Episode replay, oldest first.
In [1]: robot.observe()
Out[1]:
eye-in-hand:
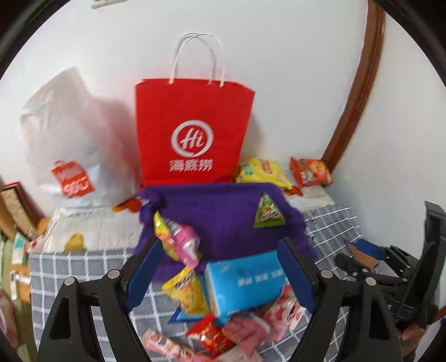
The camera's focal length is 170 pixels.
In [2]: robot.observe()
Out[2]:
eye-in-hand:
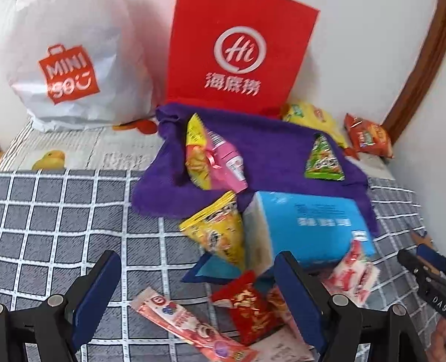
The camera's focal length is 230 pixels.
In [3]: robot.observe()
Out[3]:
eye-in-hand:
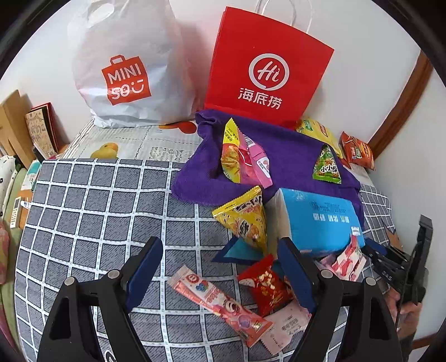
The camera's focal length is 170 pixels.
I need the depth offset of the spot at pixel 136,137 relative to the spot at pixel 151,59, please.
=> roughly 94 millimetres
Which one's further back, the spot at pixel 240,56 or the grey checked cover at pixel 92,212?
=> the spot at pixel 240,56
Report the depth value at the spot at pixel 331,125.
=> roughly 466 millimetres
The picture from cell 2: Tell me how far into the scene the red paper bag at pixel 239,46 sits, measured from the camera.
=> roughly 328 millimetres
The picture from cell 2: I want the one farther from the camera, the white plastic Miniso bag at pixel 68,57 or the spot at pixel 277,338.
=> the white plastic Miniso bag at pixel 68,57
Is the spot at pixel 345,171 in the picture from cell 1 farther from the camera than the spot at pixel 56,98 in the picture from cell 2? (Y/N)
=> Y
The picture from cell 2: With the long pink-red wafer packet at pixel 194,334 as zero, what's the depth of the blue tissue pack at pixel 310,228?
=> roughly 67 millimetres
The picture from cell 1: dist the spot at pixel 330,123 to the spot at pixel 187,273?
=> roughly 680 millimetres
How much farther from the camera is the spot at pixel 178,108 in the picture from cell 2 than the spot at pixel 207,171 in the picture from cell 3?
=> 147 millimetres
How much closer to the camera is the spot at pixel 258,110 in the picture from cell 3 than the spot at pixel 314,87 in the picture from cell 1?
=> 59 millimetres
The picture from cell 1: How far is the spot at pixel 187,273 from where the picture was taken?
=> roughly 246 millimetres
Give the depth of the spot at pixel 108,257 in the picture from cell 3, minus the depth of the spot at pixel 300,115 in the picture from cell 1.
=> -311 millimetres
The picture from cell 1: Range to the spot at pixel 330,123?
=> roughly 521 millimetres
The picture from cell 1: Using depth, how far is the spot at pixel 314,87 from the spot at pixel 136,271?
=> roughly 602 millimetres
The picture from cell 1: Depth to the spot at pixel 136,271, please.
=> roughly 71 millimetres
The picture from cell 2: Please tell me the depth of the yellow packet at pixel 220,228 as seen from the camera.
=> roughly 211 millimetres
